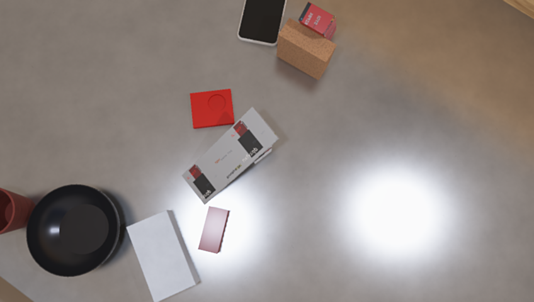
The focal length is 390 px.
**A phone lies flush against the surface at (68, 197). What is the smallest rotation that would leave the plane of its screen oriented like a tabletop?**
about 44 degrees

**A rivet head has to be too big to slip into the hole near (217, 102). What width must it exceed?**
about 33 mm

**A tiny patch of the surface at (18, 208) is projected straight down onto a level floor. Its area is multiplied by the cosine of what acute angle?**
about 82 degrees

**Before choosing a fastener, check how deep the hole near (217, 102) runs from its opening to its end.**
about 4 mm

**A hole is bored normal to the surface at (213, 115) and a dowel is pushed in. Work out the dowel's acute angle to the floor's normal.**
about 0 degrees

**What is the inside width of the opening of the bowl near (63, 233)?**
about 145 mm

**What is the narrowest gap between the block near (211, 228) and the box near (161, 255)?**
about 21 mm

